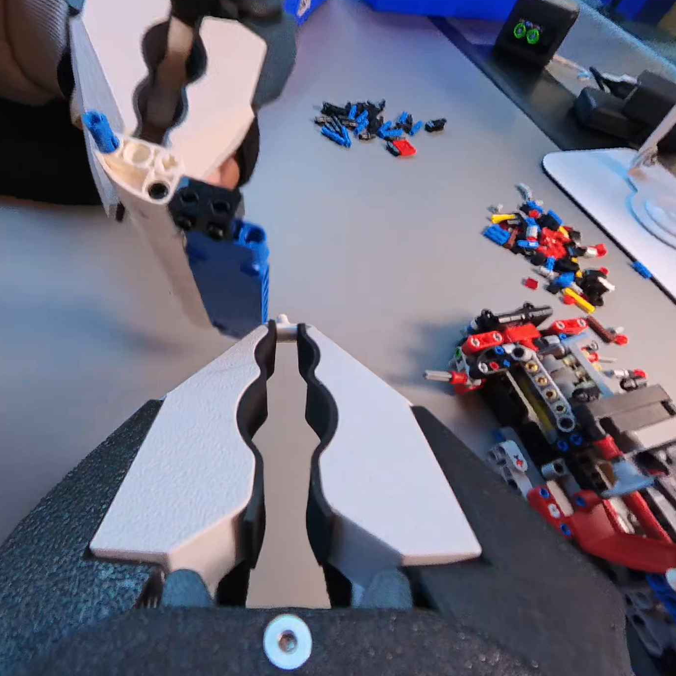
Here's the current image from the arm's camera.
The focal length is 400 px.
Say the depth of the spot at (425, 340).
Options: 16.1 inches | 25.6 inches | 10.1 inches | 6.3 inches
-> 10.1 inches
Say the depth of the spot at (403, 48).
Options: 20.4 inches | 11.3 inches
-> 20.4 inches
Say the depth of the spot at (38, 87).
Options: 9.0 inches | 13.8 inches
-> 9.0 inches
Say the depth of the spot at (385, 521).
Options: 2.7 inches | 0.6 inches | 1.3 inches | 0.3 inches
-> 2.7 inches
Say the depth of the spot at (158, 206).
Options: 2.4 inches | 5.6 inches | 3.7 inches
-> 3.7 inches
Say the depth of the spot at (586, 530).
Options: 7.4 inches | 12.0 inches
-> 7.4 inches
